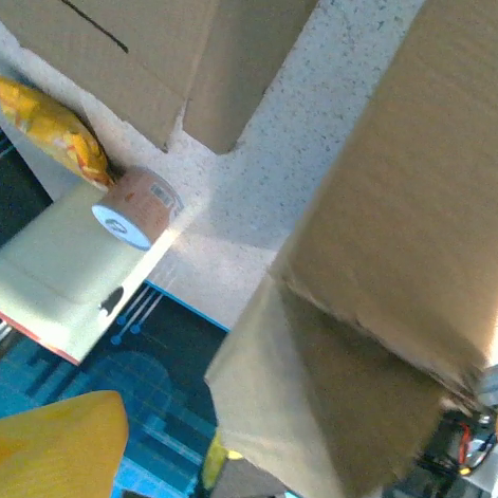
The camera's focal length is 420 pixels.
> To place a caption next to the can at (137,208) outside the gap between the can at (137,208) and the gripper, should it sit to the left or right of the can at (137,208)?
Left
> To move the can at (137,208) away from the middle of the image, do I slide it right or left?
Left
